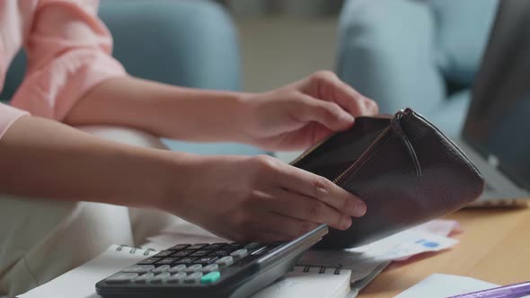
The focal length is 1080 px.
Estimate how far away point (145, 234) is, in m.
1.141
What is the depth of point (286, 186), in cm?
97.4
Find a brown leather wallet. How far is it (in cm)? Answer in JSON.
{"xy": [393, 175], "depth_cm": 97.9}
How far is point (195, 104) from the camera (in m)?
1.263
